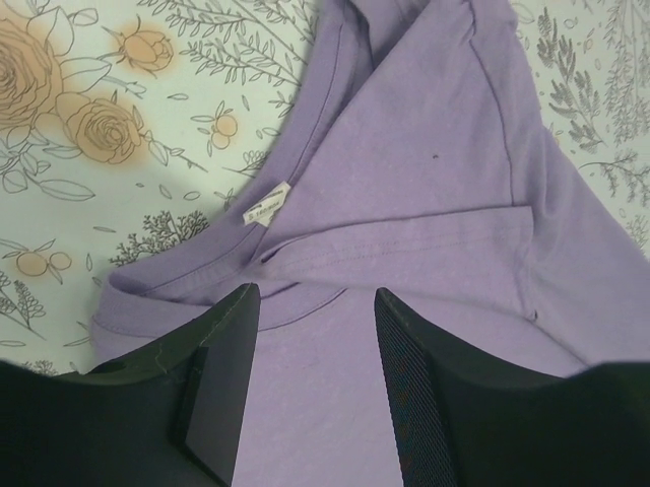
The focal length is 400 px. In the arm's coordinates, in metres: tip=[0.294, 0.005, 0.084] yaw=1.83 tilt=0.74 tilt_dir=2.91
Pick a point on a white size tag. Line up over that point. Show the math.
White size tag: pixel (262, 213)
Going straight down, the gripper lands at: (268, 257)
Offset right in the image ≈ -0.002 m
Offset up in the image ≈ 0.022 m
Image right, in the arm's axes = (cos(yaw), sin(yaw)) = (cos(1.83), sin(1.83)) = (-0.256, 0.967)
Image up, in the arm's axes = (-sin(yaw), cos(yaw)) = (-0.967, -0.256)
Move = offset right × image right + offset up × image up = -0.002 × (-0.256, 0.967) + 0.022 × (-0.967, -0.256) = (-0.021, -0.008) m
Goal = tip + move = (0.294, 0.005) + (-0.021, -0.008) = (0.273, -0.003) m
Length of the move = √((-0.021)² + (-0.008)²) = 0.022 m
Lined up already (within 0.02 m)? 0.022 ≥ 0.02, so no
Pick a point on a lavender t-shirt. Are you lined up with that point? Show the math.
Lavender t-shirt: pixel (437, 193)
Going straight down, the gripper lands at: (268, 257)
Offset right in the image ≈ 0.110 m
Offset up in the image ≈ 0.028 m
Image right, in the arm's axes = (cos(yaw), sin(yaw)) = (cos(1.83), sin(1.83)) = (-0.256, 0.967)
Image up, in the arm's axes = (-sin(yaw), cos(yaw)) = (-0.967, -0.256)
Move = offset right × image right + offset up × image up = 0.110 × (-0.256, 0.967) + 0.028 × (-0.967, -0.256) = (-0.055, 0.099) m
Goal = tip + move = (0.294, 0.005) + (-0.055, 0.099) = (0.239, 0.104) m
Length of the move = √((-0.055)² + 0.099²) = 0.113 m
Lined up (within 0.02 m)? 0.113 ≥ 0.02, so no
